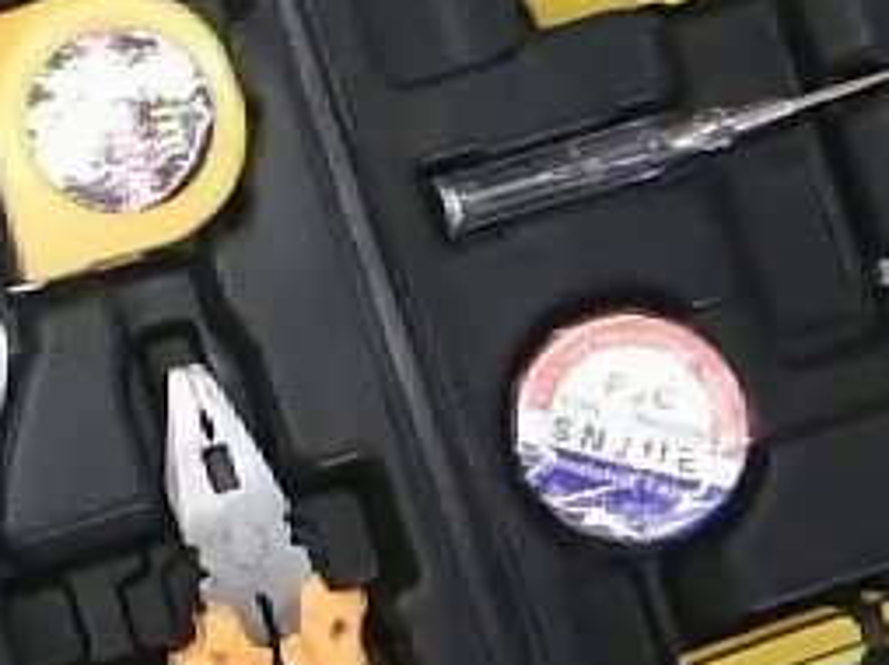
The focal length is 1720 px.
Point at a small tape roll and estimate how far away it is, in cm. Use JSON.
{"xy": [631, 425], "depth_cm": 37.3}
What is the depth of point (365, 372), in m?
0.372
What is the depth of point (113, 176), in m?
0.369
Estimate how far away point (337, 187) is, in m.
0.382
